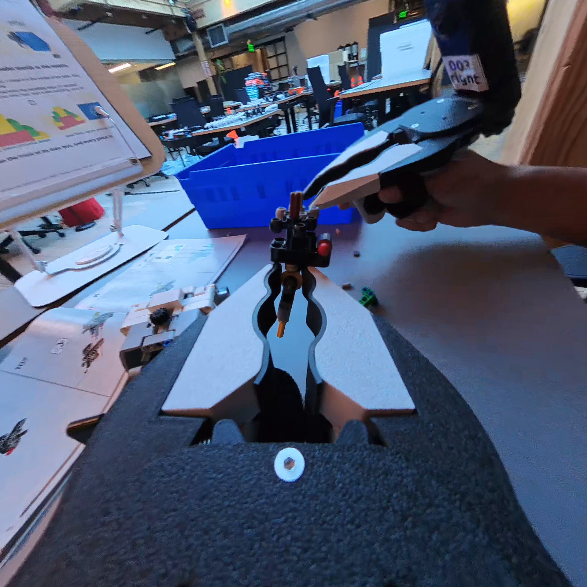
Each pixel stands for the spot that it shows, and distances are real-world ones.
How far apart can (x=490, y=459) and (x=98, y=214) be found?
4301mm

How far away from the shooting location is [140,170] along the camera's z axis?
391 mm

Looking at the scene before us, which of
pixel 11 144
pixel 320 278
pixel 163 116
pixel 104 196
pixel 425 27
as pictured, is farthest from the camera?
pixel 163 116

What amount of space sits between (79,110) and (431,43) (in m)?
4.919

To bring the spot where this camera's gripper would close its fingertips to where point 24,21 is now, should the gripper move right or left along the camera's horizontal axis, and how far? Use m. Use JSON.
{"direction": "left", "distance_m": 0.363}

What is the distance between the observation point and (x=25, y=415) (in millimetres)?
213

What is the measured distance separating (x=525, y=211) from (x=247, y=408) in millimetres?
315

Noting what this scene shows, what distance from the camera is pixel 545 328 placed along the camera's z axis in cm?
19.3

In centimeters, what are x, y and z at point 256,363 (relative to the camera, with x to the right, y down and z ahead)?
(-1.1, 2.2, 7.6)

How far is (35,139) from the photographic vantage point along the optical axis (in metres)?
0.315

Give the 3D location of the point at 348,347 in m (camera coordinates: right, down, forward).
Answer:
(0.018, 0.018, 0.082)

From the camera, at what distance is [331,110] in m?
2.650

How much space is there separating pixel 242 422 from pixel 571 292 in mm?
296

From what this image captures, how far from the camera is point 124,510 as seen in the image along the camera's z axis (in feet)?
0.143

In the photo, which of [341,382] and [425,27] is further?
[425,27]

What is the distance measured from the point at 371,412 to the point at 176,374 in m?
0.056

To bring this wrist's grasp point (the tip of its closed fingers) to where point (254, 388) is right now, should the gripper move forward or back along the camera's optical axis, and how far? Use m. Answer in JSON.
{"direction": "back", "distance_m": 0.083}

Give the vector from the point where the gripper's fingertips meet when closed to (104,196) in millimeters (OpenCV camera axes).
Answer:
(-3167, -1606, 3972)

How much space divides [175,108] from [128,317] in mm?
4318

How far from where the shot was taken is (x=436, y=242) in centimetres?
30.5

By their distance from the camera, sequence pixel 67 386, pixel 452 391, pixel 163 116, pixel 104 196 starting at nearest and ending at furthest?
pixel 452 391 < pixel 67 386 < pixel 104 196 < pixel 163 116

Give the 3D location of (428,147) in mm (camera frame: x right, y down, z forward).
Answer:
(108, -117, 197)

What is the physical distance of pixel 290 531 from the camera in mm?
41

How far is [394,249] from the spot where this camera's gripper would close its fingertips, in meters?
0.204

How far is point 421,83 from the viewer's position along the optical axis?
2.063 m

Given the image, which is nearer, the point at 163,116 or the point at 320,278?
the point at 320,278
